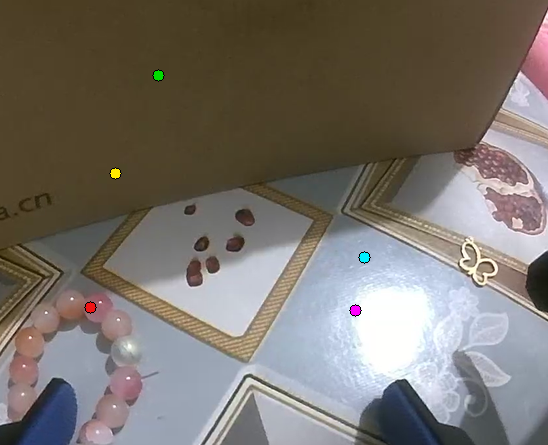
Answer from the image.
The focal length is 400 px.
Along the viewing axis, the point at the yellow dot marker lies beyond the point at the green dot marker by 23 millimetres.
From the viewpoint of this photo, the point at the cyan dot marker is 146 millimetres away.
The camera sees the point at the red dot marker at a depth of 118 millimetres.
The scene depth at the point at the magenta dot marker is 132 millimetres.
